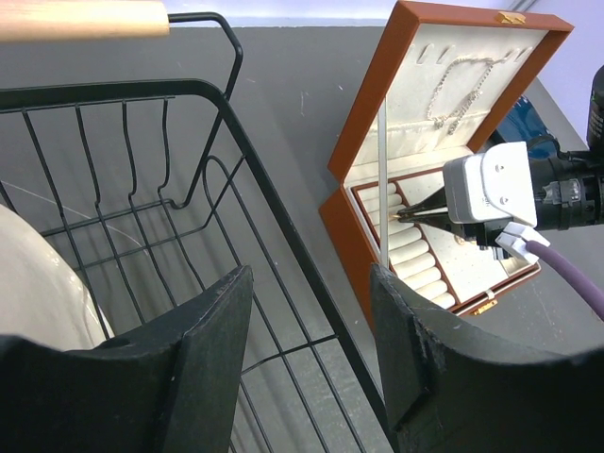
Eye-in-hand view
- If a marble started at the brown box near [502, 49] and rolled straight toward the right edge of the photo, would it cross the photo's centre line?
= no
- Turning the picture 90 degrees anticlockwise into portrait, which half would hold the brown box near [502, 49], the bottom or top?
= top
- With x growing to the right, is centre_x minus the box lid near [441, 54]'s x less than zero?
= yes
